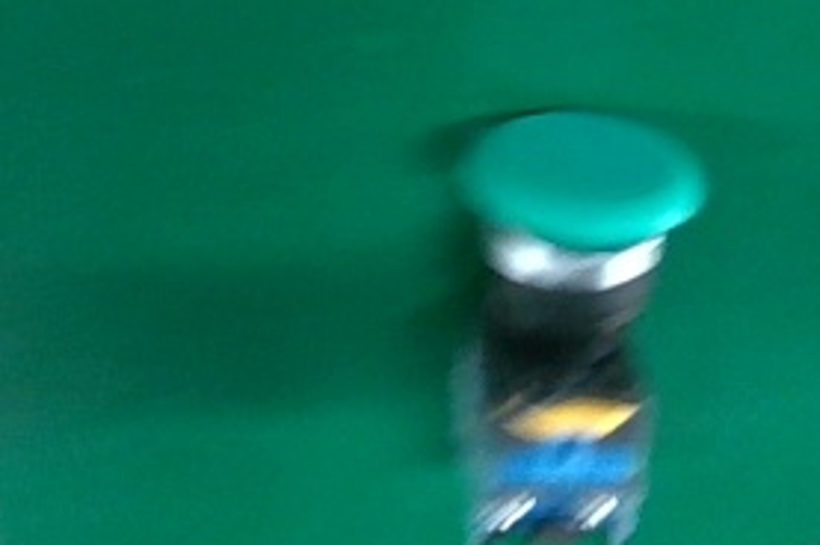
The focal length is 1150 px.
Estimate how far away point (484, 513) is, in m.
0.22
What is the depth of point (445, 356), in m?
0.23
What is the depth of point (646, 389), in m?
0.23
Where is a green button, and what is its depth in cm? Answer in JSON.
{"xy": [566, 312], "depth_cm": 21.0}
